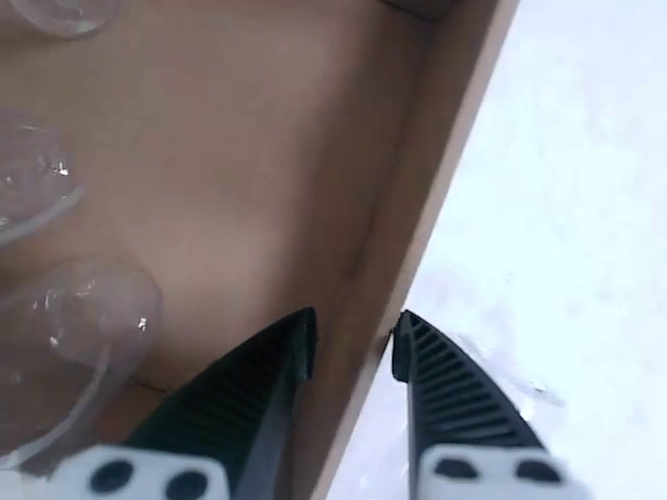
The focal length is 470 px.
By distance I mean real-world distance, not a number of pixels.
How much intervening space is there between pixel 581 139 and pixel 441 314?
82 millimetres

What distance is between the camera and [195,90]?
156 millimetres

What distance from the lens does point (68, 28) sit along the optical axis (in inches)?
5.79

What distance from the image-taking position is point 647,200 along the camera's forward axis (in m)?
0.18

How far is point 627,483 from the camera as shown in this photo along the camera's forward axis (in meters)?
0.20

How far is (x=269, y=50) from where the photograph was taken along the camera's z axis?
156 mm

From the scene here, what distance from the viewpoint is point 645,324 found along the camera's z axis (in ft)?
0.62

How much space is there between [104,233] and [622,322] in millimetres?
194

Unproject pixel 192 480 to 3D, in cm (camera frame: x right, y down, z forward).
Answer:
(-2.3, 3.5, 7.3)

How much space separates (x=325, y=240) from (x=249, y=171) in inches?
1.42

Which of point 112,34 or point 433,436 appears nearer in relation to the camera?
point 433,436

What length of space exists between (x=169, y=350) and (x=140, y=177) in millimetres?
60

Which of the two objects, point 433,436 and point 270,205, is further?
point 270,205

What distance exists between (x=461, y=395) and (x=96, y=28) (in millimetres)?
152

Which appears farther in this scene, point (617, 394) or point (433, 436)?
point (617, 394)

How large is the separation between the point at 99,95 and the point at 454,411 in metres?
0.14

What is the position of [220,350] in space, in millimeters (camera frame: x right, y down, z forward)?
(-43, 35, 166)

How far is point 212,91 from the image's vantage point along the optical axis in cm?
15.7

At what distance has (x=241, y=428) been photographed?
88 mm

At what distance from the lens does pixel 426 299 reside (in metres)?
0.18

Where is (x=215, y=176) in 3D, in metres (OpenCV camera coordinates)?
(-0.044, -0.025, 0.162)
